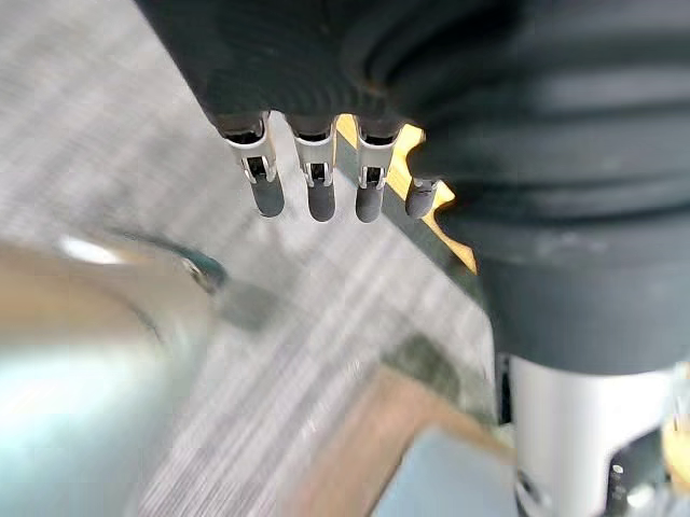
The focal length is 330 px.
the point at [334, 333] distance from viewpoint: 0.581 meters
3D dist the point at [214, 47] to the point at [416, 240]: 0.602 meters
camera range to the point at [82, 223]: 0.441 meters
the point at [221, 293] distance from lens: 0.506 meters
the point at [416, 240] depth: 0.647 meters
